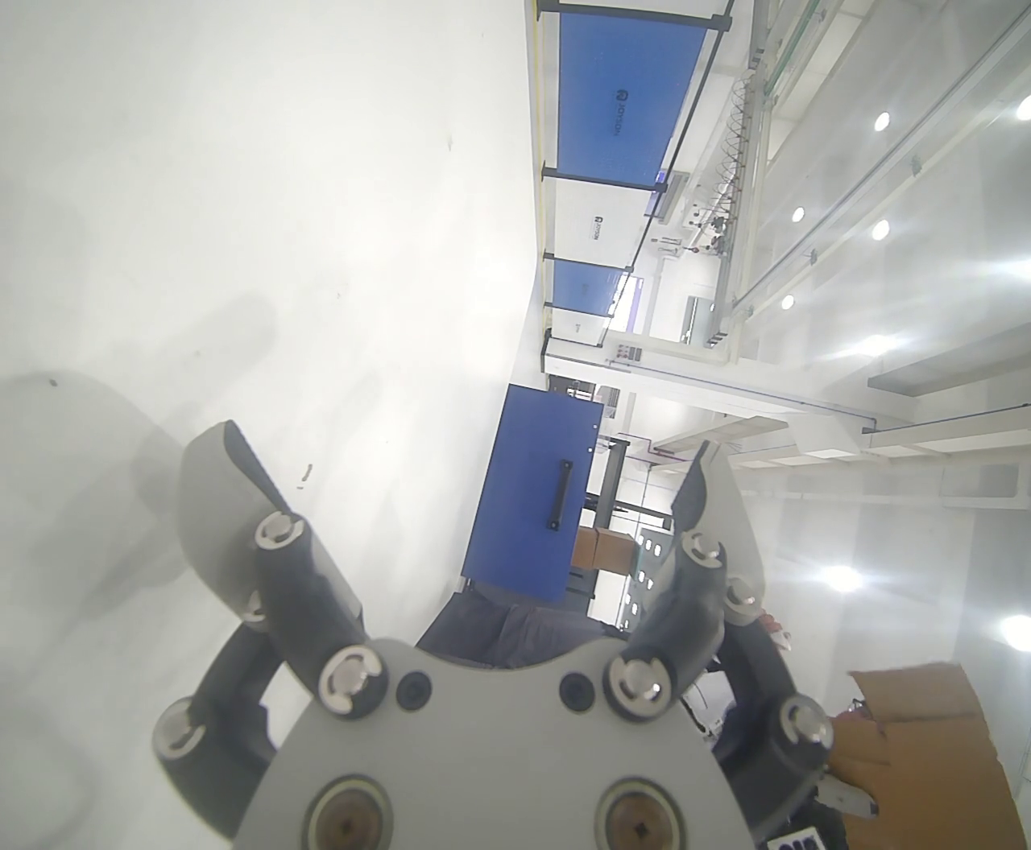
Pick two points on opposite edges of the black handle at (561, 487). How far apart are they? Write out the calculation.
Real span: about 14.0 cm
Edges: (552, 530), (568, 460)
Span in pixels = sqrt((568 - 552)^2 + (530 - 460)^2) = 72 px
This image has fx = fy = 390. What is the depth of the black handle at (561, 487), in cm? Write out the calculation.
Depth = focal length * real span / span in pixels = 390 * 14.0 / 72 = 75.8 cm
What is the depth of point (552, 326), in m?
6.656
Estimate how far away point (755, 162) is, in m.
4.980
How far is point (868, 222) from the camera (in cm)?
427.4
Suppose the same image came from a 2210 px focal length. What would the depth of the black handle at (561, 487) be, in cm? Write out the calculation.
Depth = focal length * real span / span in pixels = 2210 * 14.0 / 72 = 429.7 cm
